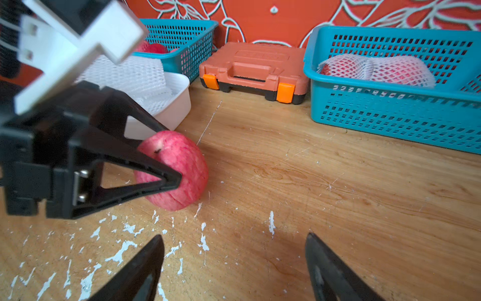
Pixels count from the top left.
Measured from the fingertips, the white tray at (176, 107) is 11.4in away.
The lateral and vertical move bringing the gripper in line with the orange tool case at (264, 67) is 2.6in to the right and 2.6in up.
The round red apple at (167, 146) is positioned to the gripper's left.
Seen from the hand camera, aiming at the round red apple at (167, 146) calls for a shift up.
